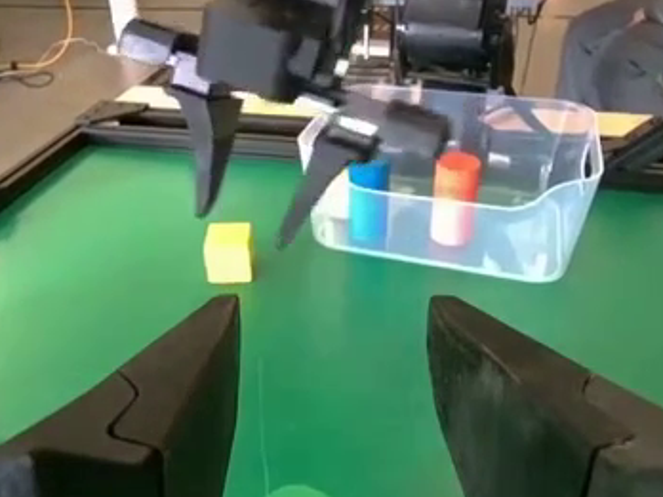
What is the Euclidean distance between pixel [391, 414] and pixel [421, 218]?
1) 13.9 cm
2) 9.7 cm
1)
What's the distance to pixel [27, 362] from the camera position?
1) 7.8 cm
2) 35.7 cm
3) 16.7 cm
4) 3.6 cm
2)
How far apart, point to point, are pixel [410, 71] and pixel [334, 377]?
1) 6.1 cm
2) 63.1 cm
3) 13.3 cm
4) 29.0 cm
4)
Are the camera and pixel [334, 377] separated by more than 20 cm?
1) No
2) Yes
2)
